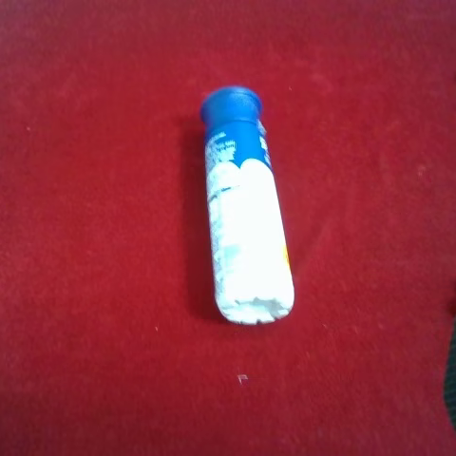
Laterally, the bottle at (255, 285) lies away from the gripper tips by 3.8 centimetres right.
